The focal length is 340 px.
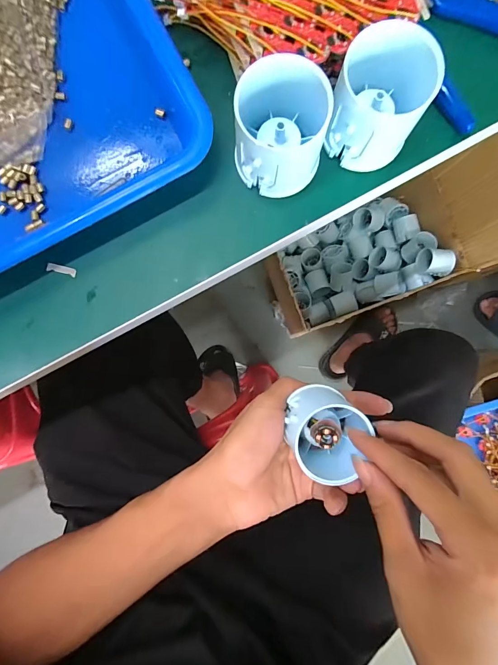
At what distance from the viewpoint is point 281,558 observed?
1.150ft

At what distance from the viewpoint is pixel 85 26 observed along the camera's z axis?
8.94 inches

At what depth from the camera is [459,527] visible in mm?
159

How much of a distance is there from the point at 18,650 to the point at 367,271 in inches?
32.16

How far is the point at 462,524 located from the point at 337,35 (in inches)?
10.59

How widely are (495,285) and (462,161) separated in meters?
0.446

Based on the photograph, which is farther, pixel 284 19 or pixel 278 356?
pixel 278 356

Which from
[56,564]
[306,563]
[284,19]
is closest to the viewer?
[284,19]

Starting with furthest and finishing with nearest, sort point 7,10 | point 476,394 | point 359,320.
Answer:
point 359,320 > point 476,394 > point 7,10

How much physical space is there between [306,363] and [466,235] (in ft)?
1.590

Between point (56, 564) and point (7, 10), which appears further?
point (56, 564)

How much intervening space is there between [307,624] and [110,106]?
0.465 m

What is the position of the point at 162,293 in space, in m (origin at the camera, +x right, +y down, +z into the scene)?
(-0.057, -0.025, 0.223)

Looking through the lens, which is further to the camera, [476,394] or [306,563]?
[476,394]

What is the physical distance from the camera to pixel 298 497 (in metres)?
0.250

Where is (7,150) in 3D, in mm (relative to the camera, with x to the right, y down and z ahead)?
(-156, -117, 219)

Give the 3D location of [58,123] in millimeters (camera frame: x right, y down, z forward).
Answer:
(-125, -137, 223)

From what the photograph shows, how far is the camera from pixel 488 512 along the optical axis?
167 millimetres

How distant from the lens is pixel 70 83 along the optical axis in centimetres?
22.5

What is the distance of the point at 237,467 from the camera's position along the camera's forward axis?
0.223 metres

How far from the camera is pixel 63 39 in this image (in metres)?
0.226

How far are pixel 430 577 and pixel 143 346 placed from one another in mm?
381

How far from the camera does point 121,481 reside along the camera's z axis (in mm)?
375
